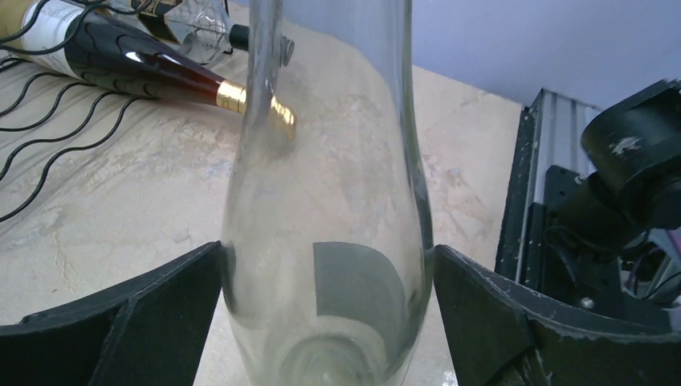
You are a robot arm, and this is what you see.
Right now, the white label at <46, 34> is 40.2 cm from the gripper tips.
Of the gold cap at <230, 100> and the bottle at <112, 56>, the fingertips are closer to the gold cap.
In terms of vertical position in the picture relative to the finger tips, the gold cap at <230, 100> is further up.
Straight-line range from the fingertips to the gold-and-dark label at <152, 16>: 40.6 cm.
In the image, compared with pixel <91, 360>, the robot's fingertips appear higher.
